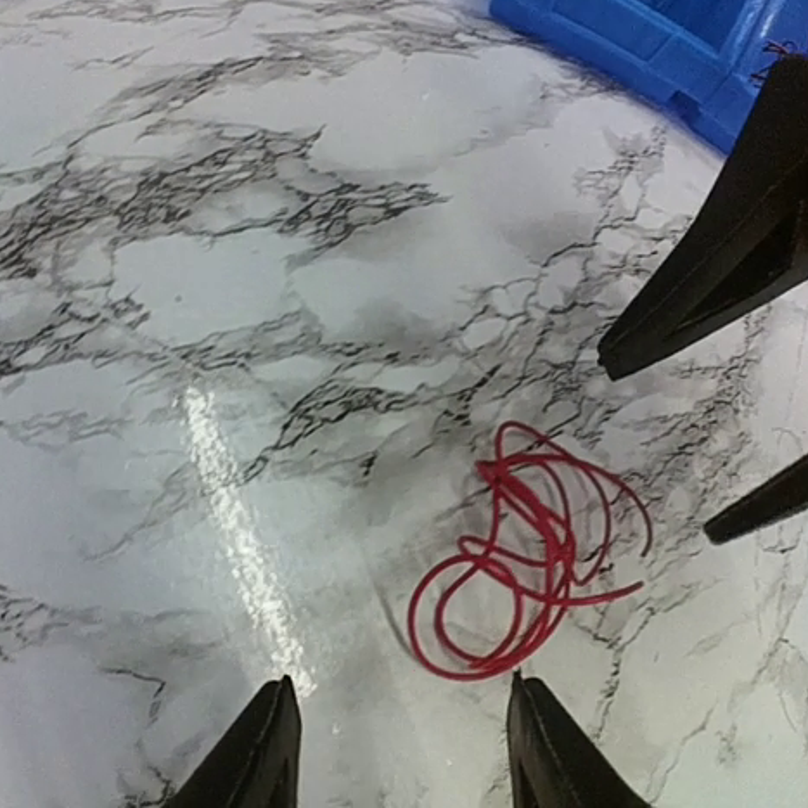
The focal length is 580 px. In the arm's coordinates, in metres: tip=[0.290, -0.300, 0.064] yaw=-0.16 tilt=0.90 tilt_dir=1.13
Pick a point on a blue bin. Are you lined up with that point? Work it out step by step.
Blue bin: pixel (692, 42)
Going straight down, the gripper lands at: (338, 689)
Gap right in the picture ≈ 0.176 m
Gap up in the picture ≈ 0.300 m
Picture right, in the arm's axes = (cos(yaw), sin(yaw)) = (cos(-0.16), sin(-0.16)) = (0.987, -0.159)
Picture up, in the arm's axes = (-sin(yaw), cos(yaw)) = (0.159, 0.987)
Move = gap right × picture right + gap up × picture up = 0.176 × (0.987, -0.159) + 0.300 × (0.159, 0.987) = (0.221, 0.268) m
New position = tip + move = (0.290, -0.300) + (0.221, 0.268) = (0.511, -0.032) m
Distance to move = √(0.221² + 0.268²) = 0.347 m
Lined up (within 0.02 m)? 0.347 ≥ 0.02, so no
